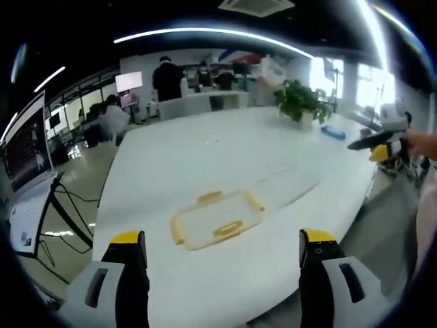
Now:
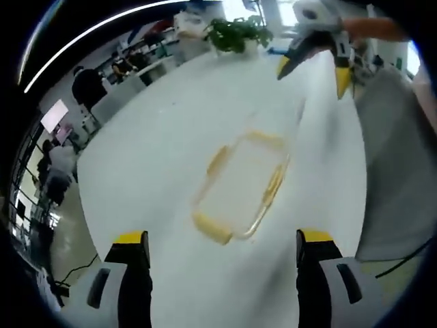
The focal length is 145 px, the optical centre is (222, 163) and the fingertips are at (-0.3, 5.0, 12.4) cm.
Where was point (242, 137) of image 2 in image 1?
[241, 191]
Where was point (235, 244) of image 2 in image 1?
[182, 249]
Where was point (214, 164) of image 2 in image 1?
[206, 197]
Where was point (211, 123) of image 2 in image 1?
[229, 170]
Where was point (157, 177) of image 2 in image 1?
[170, 183]
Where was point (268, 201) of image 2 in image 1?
[218, 238]
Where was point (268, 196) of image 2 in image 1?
[219, 235]
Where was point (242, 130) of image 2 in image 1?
[246, 187]
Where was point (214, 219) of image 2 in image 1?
[182, 227]
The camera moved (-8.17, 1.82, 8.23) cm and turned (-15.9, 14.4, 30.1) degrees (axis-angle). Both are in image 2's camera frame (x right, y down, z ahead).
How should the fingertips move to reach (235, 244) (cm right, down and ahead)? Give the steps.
Same point in image 1: (182, 249)
Lens distortion: significant, but it mostly cancels in the depth
With the camera's turn undone = (182, 249) rotated by (15.9, -14.4, -30.1) degrees = (186, 222)
Parallax in x = 186 - 235 = -49 px
Pixels from centre = 186 - 222 = -36 px
Depth = (focal length × move right - pixels from centre × move ahead) / parallax = (145 × (-8.17) - (-36) × 8.23) / (-49) = (-1184.65 - (-296.28)) / (-49) = -888.37 / (-49) = 18.1 cm
Right of the camera ≈ 1.7 cm
Down from the camera ≈ 11.3 cm
From the fingertips = (right, down, depth) - fingertips = (1.7, 11.3, 18.1) - (-0.3, 5.0, 12.4) = (2.0, 6.3, 5.7) cm
Between the fingers? no
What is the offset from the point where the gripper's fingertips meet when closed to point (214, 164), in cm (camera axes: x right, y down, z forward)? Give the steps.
Same point in image 1: (206, 197)
Lens distortion: small
With the camera's turn undone = (206, 197) rotated by (15.9, -14.4, -30.1) degrees = (180, 171)
Parallax in x = 180 - 214 = -34 px
Pixels from centre = 180 - 222 = -42 px
Depth = (focal length × move right - pixels from centre × move ahead) / parallax = (145 × (-8.17) - (-42) × 8.23) / (-34) = (-1184.65 - (-345.66)) / (-34) = -838.99 / (-34) = 24.7 cm
Right of the camera = (x - centre x) × depth / focal length = (214 - 222) × 24.7 / 145 = -1.4 cm
Down from the camera = (y - centre y) × depth / focal length = (164 - 163) × 24.7 / 145 = 0.2 cm
From the fingertips = (right, down, depth) - fingertips = (-1.4, 0.2, 24.7) - (-0.3, 5.0, 12.4) = (-1.1, -4.8, 12.3) cm
Between the fingers? no
